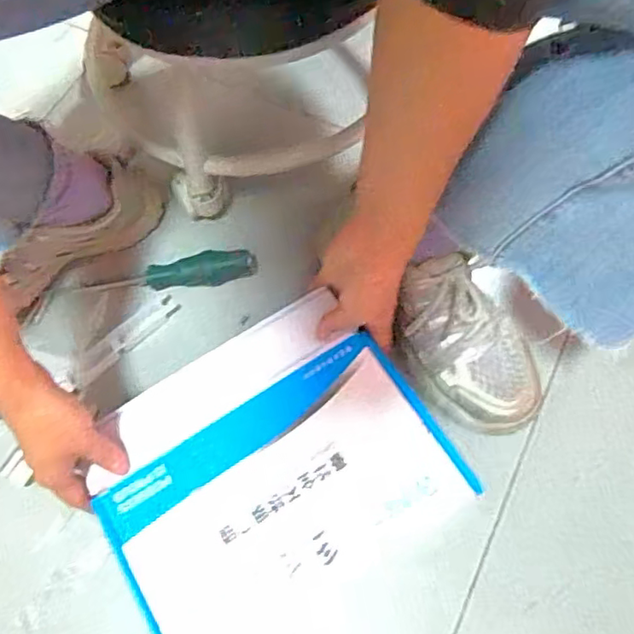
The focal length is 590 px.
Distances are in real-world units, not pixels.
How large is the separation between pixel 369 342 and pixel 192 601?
0.232 metres

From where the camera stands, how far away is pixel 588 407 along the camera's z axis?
541 millimetres

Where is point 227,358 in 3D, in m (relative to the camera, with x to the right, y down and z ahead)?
(-0.080, 0.036, 0.509)

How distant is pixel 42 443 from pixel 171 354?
0.584 feet

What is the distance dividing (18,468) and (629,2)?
0.522m

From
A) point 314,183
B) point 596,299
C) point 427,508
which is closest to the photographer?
point 596,299

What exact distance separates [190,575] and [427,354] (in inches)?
9.80

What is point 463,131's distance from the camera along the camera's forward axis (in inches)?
12.68

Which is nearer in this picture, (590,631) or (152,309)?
(590,631)

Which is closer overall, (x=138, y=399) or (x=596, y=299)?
(x=596, y=299)

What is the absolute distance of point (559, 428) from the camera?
20.87 inches

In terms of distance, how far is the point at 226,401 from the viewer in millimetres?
498

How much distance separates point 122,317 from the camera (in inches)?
21.26

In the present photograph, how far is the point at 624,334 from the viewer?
0.399 m

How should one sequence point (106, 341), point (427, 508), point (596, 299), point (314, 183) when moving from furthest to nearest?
point (314, 183), point (106, 341), point (427, 508), point (596, 299)

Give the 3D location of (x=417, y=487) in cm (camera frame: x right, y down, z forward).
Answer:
(7.2, 12.5, 44.7)

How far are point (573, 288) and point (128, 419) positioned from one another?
344 mm

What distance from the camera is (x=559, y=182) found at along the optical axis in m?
0.349

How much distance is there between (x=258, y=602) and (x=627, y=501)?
1.002 ft

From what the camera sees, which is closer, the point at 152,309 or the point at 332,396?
the point at 332,396

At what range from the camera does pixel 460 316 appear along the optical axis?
0.472m

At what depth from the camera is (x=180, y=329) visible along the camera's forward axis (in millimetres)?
553

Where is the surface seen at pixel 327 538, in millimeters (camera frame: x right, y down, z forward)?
(5, 159, 433)
